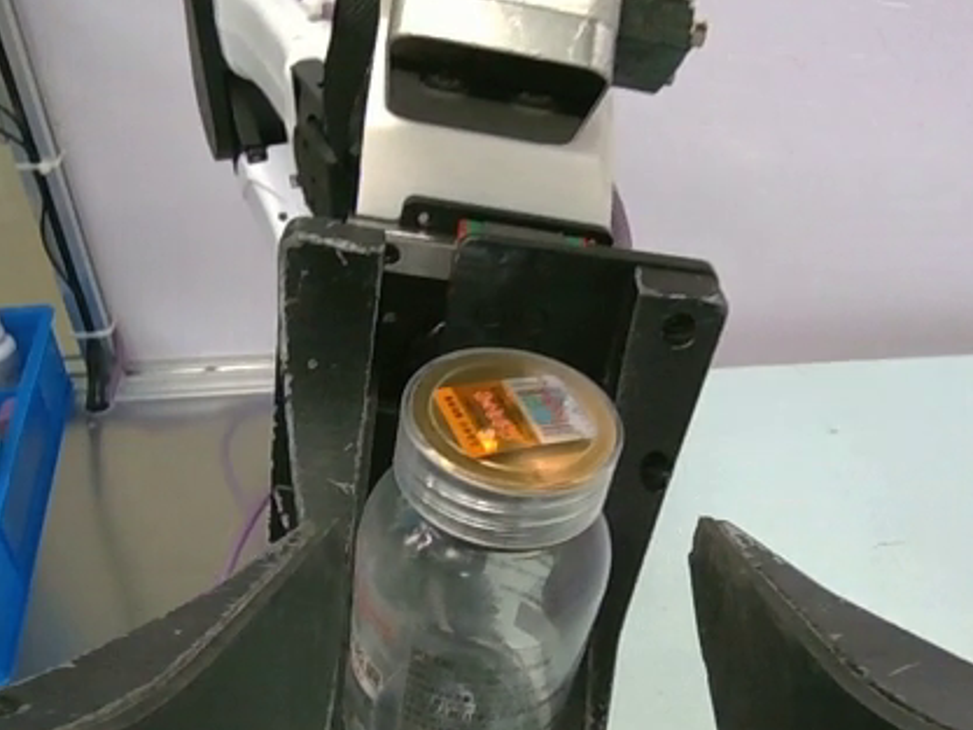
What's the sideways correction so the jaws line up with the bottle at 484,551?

Left 6 millimetres

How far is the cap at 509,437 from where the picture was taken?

Approx. 156 millimetres

